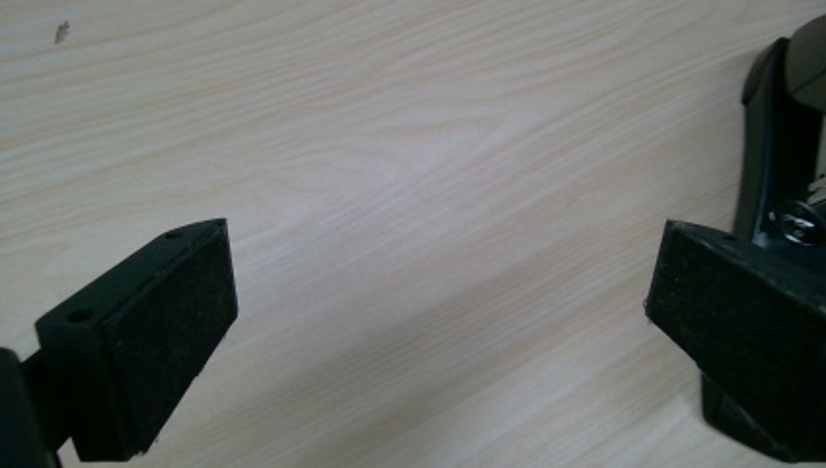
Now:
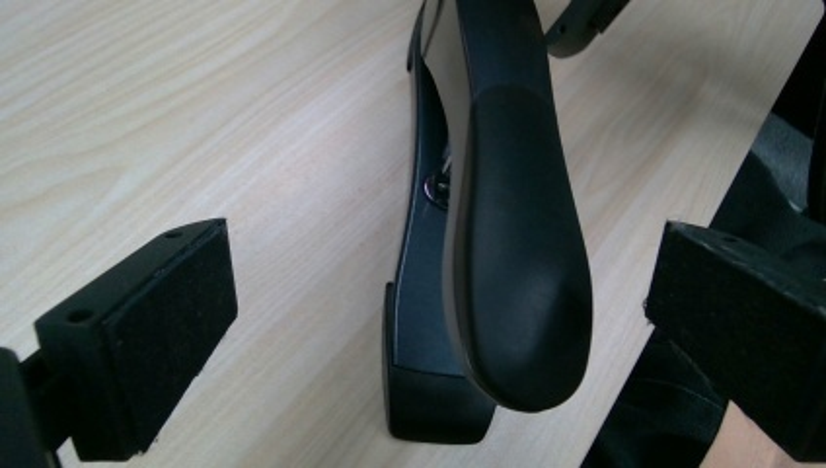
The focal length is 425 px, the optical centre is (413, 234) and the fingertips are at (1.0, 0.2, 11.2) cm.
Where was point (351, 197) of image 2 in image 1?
[683, 202]
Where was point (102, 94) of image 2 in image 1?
[488, 58]
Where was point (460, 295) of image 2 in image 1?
out of view
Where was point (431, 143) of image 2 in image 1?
[774, 176]
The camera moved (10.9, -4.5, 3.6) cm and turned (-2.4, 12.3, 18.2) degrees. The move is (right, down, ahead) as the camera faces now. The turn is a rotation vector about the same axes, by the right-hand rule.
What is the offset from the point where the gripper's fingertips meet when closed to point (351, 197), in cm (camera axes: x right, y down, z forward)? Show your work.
Match in image 1: (683, 202)
Lens distortion: small
Without the rotation = (683, 202) rotated by (2.4, -12.3, -18.2) degrees = (548, 126)
Disparity in x = 548 - 351 = 197 px
Pixels from centre = 548 - 413 = 135 px
Depth = (focal length · move right - pixels from centre · move ahead) / disparity = (425 · 10.9 - 135 · 3.6) / 197 = (4632.5 - 486) / 197 = 4146.5 / 197 = 21.0 cm
Right of the camera = (x - centre x) · depth / focal length = (351 - 413) · 21.0 / 425 = -3.1 cm
Down from the camera = (y - centre y) · depth / focal length = (197 - 234) · 21.0 / 425 = -1.8 cm
From the fingertips = (right, down, depth) - fingertips = (-3.1, -1.8, 21.0) - (1.0, 0.2, 11.2) = (-4.1, -2.0, 9.8) cm
Between the fingers? no
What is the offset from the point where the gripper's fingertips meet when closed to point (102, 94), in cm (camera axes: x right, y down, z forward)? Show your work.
Match in image 1: (488, 58)
Lens distortion: small
Without the rotation = (488, 58) rotated by (2.4, -12.3, -18.2) degrees = (336, 37)
Disparity in x = 336 - 102 = 234 px
Pixels from centre = 336 - 413 = -77 px
Depth = (focal length · move right - pixels from centre · move ahead) / disparity = (425 · 10.9 - (-77) · 3.6) / 234 = (4632.5 - (-277.2)) / 234 = 4909.7 / 234 = 21.0 cm
Right of the camera ≈ -15.6 cm
Down from the camera ≈ -7.0 cm
From the fingertips = (right, down, depth) - fingertips = (-15.6, -7.0, 21.0) - (1.0, 0.2, 11.2) = (-16.6, -7.2, 9.8) cm
Between the fingers? no
